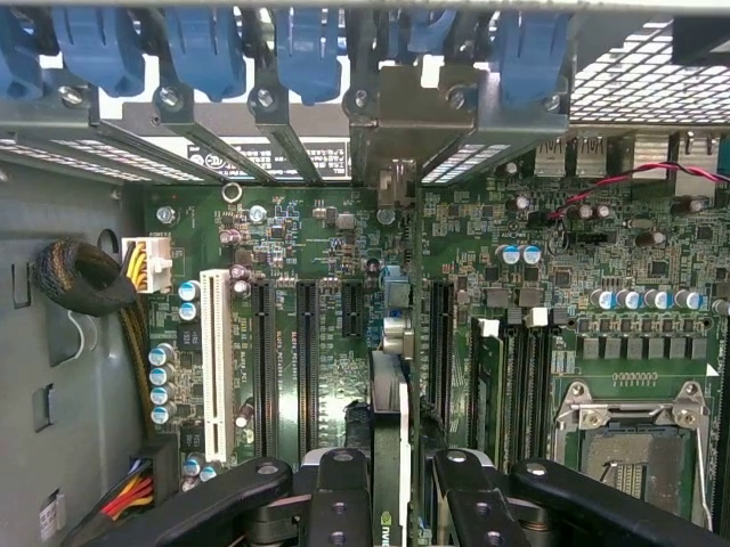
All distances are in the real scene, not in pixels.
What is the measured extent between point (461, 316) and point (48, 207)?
0.169 meters

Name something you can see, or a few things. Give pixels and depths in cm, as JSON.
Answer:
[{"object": "blue clips", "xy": [309, 47], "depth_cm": 8.0}]

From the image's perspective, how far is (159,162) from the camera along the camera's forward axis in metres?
0.144

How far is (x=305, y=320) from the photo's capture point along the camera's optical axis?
0.207 meters

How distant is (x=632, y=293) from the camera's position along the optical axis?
0.662 feet

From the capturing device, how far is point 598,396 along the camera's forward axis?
0.214m

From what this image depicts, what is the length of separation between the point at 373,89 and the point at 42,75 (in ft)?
0.221

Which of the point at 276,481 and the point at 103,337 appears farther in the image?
the point at 103,337

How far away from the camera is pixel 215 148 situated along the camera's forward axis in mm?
126

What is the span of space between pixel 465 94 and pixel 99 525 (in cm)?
18.7

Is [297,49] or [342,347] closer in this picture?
[297,49]

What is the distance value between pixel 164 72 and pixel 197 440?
0.170 meters

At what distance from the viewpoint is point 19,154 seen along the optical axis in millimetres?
124

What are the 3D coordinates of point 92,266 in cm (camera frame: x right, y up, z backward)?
(-9.6, 0.4, -15.8)

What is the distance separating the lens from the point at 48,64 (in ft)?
0.299

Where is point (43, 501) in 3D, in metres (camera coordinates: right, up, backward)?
(-0.109, -0.076, -0.151)

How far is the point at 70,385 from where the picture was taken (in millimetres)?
163

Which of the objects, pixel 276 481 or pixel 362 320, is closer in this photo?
pixel 276 481
